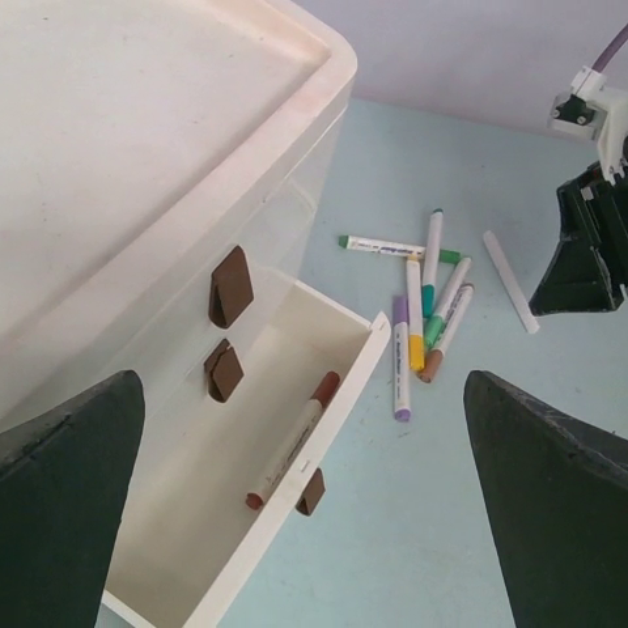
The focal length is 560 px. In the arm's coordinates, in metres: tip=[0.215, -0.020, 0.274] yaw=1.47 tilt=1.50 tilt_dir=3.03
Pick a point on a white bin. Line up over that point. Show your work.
White bin: at (24, 156)
Going straight down, the gripper lands at: (239, 554)
Offset right in the image ~ -0.105 m
Offset up in the image ~ 0.105 m
Image right, in the arm's axes = (cos(yaw), sin(yaw)) = (cos(1.47), sin(1.47)) = (0.101, 0.995)
Image up, in the arm's axes = (-sin(yaw), cos(yaw)) = (-0.995, 0.101)
Move = offset right * image right + offset up * image up = -0.105 * (0.101, 0.995) + 0.105 * (-0.995, 0.101) = (-0.115, -0.094) m
Target = tip + move = (0.215, -0.020) + (-0.115, -0.094) = (0.100, -0.114) m
Distance to move = sqrt((-0.115)**2 + (-0.094)**2) = 0.149 m
Lined up before moving (within 0.02 m)? 0.149 >= 0.02, so no
